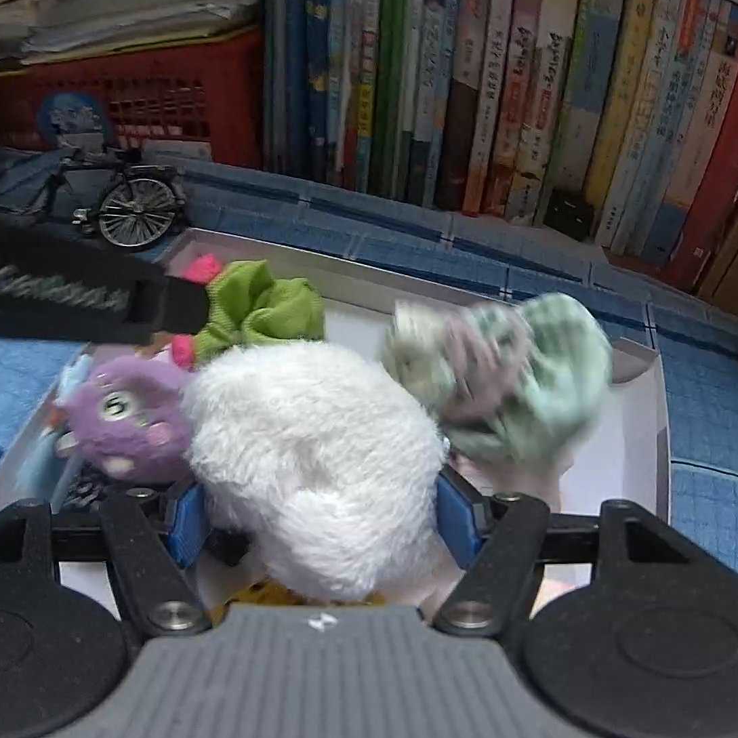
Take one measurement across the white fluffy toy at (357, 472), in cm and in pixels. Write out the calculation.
True span ≈ 6.0 cm
Edges: (206, 490), (443, 463)
Apparent span = √((443 − 206)² + (490 − 463)²) = 239 px
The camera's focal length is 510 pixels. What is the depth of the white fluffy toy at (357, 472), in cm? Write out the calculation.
Depth = focal length × true span ÷ apparent span = 510 × 6.0 ÷ 239 = 12.8 cm
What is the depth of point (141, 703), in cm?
4.0
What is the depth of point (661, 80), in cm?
25.6
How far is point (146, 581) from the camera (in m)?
0.064
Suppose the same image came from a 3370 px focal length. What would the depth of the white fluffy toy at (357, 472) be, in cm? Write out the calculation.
Depth = focal length × true span ÷ apparent span = 3370 × 6.0 ÷ 239 = 84.6 cm
